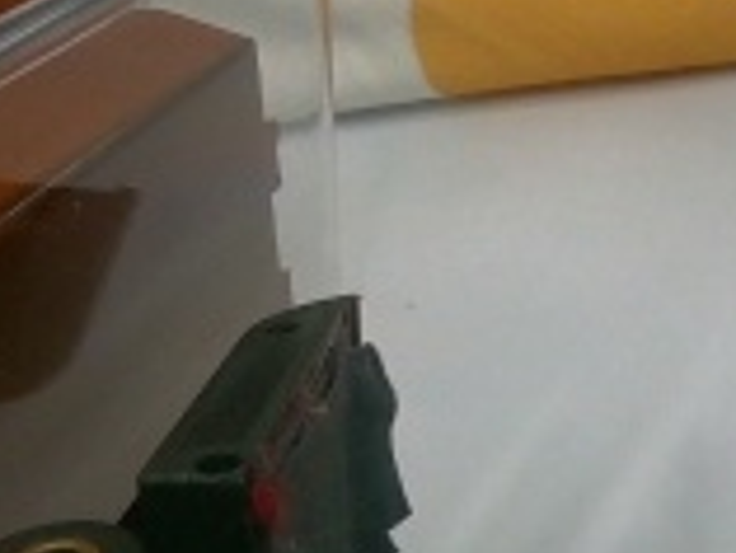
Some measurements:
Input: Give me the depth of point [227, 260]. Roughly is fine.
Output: 101 mm.
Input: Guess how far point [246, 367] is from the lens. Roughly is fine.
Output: 80 mm.
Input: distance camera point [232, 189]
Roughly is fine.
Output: 99 mm.
